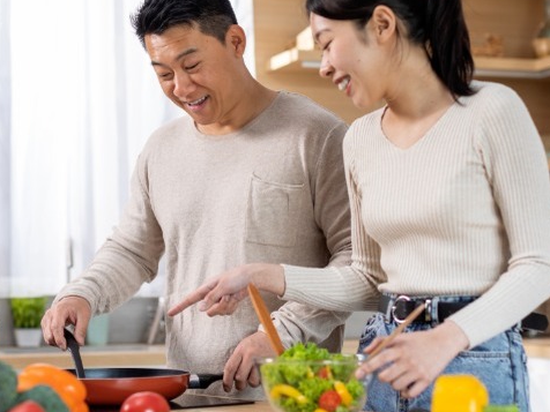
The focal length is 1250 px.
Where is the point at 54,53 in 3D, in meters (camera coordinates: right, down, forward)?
(-0.76, -0.53, 4.32)

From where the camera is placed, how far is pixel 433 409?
62.2 inches

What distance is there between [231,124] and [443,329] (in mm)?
986

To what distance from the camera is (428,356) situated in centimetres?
178

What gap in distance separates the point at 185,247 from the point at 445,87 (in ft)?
2.59

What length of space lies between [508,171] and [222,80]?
81 centimetres

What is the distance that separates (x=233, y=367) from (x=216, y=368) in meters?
0.35

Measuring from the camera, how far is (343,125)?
8.60ft

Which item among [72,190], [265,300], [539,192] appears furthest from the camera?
[72,190]

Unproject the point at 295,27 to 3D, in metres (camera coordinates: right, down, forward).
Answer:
(0.07, -0.66, 4.60)

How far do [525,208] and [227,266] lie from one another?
819mm

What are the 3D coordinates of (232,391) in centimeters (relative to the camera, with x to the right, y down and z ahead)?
(-8, 37, 249)

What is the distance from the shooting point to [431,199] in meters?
2.04

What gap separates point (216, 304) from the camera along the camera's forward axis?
2.16 m

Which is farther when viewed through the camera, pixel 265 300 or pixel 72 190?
pixel 72 190

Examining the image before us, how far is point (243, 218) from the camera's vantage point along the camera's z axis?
2.60 metres

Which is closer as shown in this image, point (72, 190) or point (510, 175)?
point (510, 175)

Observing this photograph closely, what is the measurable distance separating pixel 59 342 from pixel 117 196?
1.96 m

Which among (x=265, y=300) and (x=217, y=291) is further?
(x=265, y=300)

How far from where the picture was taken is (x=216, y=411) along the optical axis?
2063mm

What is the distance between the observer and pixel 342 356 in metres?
1.79

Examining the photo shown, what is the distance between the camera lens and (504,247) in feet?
6.69

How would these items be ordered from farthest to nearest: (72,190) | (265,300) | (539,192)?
(72,190)
(265,300)
(539,192)
